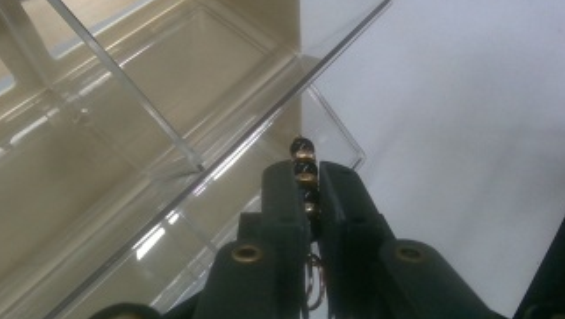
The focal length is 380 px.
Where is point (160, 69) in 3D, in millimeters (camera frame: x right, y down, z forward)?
(-76, -56, 237)

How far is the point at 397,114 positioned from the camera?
1.361 feet

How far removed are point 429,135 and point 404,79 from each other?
7.5 centimetres

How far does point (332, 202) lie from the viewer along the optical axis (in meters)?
0.09

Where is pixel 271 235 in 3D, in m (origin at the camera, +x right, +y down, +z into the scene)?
(-0.002, 0.016, 0.081)

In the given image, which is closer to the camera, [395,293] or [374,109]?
[395,293]

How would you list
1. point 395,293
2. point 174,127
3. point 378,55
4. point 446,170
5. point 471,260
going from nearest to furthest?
1. point 395,293
2. point 174,127
3. point 471,260
4. point 446,170
5. point 378,55

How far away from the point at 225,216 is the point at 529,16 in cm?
48.7

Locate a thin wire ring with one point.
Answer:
[304, 190]

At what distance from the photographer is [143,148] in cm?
21.1

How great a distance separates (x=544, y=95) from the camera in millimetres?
459

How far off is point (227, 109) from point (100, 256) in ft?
0.36

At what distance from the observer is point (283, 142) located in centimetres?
36.2

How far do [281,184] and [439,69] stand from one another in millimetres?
415

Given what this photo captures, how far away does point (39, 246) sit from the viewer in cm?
18.0

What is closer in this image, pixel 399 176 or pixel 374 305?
pixel 374 305

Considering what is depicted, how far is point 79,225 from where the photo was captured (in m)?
0.19

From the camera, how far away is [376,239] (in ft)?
0.26
